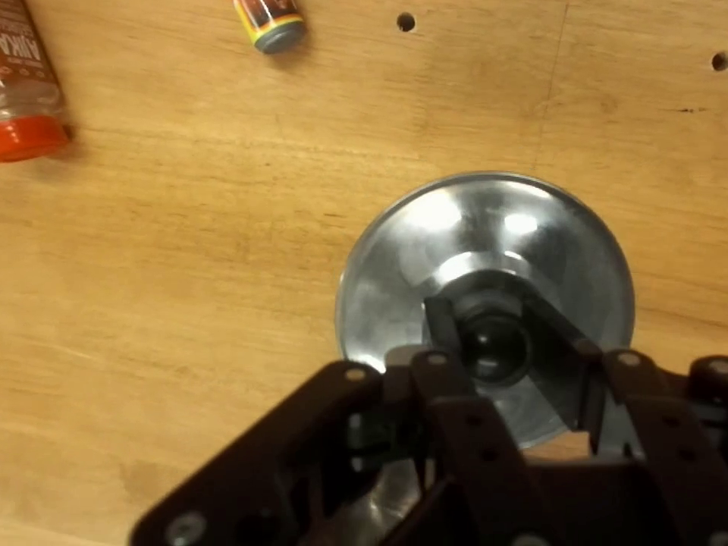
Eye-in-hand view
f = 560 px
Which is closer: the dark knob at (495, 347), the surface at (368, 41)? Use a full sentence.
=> Looking at the dark knob at (495, 347) and the surface at (368, 41), what sits nearer the lens is the dark knob at (495, 347).
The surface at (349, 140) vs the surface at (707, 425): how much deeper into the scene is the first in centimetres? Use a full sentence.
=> The depth offset of the surface at (349, 140) relative to the surface at (707, 425) is 20.3cm.
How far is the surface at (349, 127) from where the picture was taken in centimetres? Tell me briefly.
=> The camera is separated from the surface at (349, 127) by 31.2cm.
